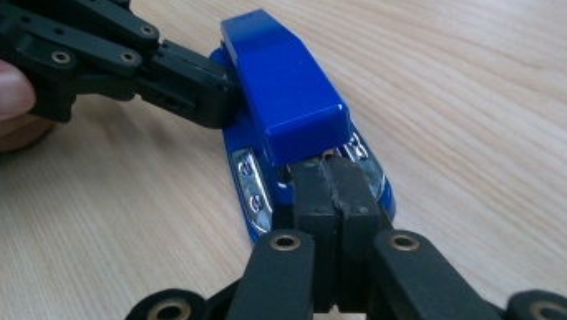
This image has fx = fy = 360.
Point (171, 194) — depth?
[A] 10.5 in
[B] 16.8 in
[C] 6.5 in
C
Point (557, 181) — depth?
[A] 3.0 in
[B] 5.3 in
B
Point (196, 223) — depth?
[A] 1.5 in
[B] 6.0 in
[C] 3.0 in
B
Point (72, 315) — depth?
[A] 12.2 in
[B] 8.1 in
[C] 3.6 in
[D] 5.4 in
D
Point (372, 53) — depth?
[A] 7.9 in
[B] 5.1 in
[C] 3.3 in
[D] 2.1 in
A
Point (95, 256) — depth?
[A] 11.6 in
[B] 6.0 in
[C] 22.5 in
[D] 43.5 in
B
